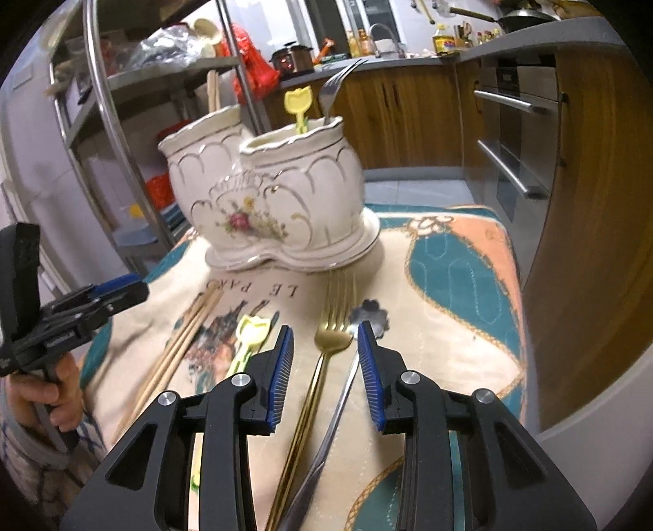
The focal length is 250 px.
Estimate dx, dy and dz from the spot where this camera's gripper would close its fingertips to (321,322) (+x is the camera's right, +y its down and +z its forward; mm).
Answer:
(-5, 1, 51)

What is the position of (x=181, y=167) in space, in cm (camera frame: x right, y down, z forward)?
(-11.7, -8.3, 16.6)

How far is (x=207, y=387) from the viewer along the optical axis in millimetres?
153

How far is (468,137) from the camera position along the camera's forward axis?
3.478ft

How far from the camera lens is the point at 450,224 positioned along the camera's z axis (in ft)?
0.736

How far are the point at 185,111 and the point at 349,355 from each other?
1168 mm

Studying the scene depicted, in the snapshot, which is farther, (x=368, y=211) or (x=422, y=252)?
(x=368, y=211)

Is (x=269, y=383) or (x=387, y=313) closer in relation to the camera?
(x=269, y=383)

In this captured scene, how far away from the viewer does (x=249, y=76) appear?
1.039 meters

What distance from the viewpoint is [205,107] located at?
79.7cm

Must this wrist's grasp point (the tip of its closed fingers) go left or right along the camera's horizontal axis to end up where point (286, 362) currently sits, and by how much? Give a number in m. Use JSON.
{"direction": "left", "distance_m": 0.018}

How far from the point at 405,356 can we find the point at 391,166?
1.555 m

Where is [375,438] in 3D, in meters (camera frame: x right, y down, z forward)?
(0.026, 0.088, 0.109)

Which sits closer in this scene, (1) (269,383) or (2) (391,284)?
(1) (269,383)

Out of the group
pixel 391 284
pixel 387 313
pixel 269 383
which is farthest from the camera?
pixel 391 284

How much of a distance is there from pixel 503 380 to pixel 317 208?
0.161 metres

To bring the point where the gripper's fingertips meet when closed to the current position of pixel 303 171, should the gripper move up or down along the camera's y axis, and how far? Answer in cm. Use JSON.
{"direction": "up", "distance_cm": 10.0}

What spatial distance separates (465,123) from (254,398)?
1.510 m

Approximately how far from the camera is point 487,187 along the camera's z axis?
892 millimetres

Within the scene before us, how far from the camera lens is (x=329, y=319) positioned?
0.180 meters

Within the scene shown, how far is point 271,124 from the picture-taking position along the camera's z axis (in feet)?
4.820

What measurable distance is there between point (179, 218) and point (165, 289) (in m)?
0.382

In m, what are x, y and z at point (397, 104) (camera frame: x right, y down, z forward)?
(0.408, -0.959, 1.188)

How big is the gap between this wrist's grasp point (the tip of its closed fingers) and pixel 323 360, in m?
0.033

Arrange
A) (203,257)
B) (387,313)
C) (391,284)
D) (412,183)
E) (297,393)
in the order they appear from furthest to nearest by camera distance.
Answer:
(412,183), (203,257), (391,284), (387,313), (297,393)

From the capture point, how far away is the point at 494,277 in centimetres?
16.5

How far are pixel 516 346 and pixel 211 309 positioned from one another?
0.249 meters
